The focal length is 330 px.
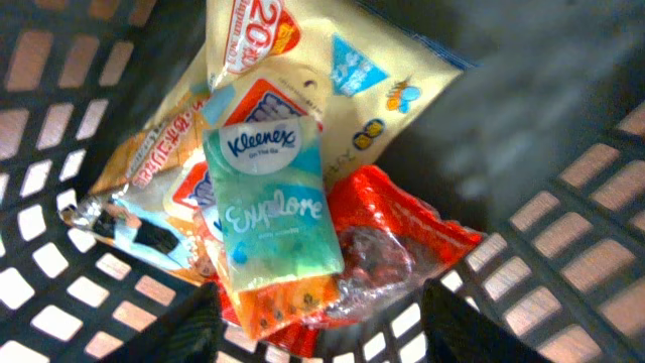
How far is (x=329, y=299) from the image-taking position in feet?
0.572

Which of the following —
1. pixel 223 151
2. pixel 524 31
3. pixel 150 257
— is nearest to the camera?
pixel 223 151

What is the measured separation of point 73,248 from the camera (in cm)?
20.2

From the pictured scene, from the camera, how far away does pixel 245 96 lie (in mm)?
160

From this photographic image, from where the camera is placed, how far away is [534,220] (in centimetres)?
18.6

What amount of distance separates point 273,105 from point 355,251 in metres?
0.093

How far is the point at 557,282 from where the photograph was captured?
0.516ft

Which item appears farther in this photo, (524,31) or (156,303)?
(156,303)

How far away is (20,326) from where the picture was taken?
166 millimetres

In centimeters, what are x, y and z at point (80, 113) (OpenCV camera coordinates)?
(-12.3, -3.5, 16.4)

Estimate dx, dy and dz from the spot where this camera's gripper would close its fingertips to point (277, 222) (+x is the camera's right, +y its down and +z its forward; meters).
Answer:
(-0.019, -0.016, 0.047)

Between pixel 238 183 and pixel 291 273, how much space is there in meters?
0.046

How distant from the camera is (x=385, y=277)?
0.618 feet

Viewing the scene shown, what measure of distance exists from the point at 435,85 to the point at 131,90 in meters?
0.167

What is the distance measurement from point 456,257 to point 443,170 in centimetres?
5.4

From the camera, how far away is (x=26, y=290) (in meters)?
0.174

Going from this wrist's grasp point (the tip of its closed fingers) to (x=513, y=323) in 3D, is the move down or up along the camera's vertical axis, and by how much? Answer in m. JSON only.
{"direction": "down", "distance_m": 0.038}

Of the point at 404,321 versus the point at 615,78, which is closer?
the point at 615,78

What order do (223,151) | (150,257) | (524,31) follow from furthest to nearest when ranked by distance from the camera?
(150,257)
(524,31)
(223,151)

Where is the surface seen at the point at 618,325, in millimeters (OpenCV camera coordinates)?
(118, 57, 130)

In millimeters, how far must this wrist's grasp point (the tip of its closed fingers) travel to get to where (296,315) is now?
84

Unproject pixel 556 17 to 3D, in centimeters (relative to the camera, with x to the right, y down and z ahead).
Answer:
(12.4, -8.7, 17.1)

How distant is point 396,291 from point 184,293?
15.0 cm

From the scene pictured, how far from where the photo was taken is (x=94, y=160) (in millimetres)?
198

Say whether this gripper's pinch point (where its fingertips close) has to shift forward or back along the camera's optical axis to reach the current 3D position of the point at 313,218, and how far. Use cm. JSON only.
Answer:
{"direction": "forward", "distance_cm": 5.1}

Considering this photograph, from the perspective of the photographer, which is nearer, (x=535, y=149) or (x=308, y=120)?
(x=308, y=120)
